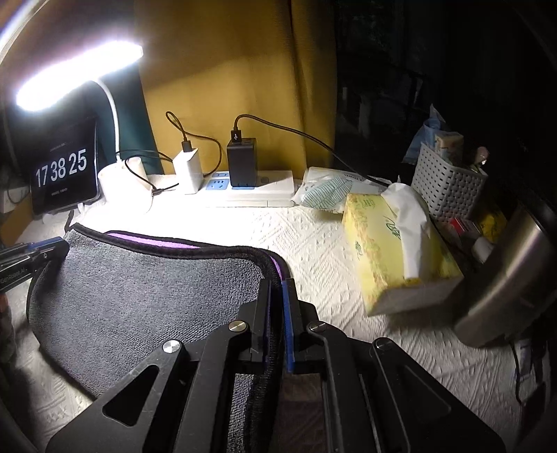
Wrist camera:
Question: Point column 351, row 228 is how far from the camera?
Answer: 21.7 cm

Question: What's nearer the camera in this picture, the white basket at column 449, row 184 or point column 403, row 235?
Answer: point column 403, row 235

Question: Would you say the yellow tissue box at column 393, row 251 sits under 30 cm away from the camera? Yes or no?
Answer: yes

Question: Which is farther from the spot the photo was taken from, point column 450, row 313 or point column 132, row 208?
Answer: point column 132, row 208

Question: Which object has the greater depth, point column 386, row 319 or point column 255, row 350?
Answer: point column 386, row 319

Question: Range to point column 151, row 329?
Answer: 13.8 cm

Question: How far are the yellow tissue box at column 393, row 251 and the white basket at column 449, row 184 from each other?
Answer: 17.9 cm

